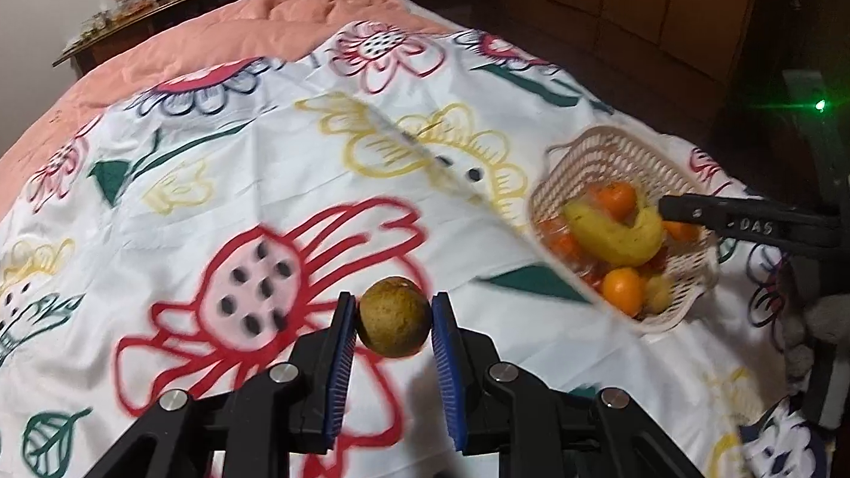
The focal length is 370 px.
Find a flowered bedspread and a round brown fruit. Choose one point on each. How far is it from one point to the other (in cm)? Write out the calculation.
Flowered bedspread: pixel (203, 226), depth ≈ 23.6 cm
Round brown fruit: pixel (393, 307), depth ≈ 11.3 cm
Offset in the image plane ≈ 13.4 cm
Depth offset = 23.6 - 11.3 = 12.3 cm
Distance = √(offset in the image plane² + depth offset²) = √(13.4² + 12.3²) = 18.2 cm
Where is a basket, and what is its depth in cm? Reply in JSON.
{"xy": [605, 153], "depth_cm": 31.1}
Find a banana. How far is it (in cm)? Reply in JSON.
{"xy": [618, 245], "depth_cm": 24.1}
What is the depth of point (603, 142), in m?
0.305
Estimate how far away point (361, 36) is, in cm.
55.8
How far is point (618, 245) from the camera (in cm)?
24.1
